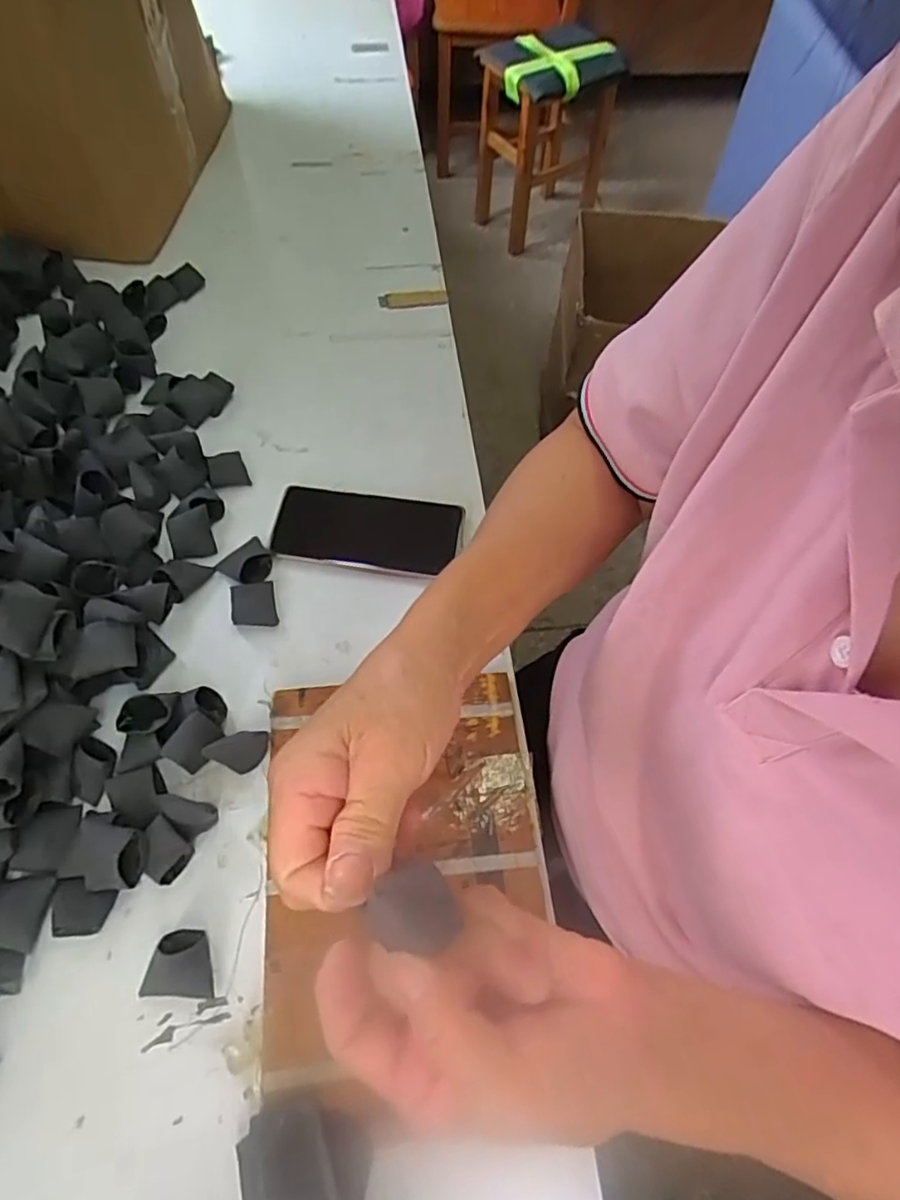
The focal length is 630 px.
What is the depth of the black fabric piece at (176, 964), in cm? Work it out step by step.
Edge pixels: (138, 992), (214, 992)
True size across the line of sight: about 4.6 cm
Apparent size = 214 - 138 = 76 px
Depth = focal length * true size / apparent size = 630 * 4.6 / 76 = 38.1 cm
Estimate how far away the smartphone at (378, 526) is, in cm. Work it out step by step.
Edge pixels: (275, 522), (458, 543)
True size across the line of sight: about 16.1 cm
Apparent size = sqrt((458 - 275)^2 + (543 - 522)^2) = 184 px
Depth = focal length * true size / apparent size = 630 * 16.1 / 184 = 55.1 cm
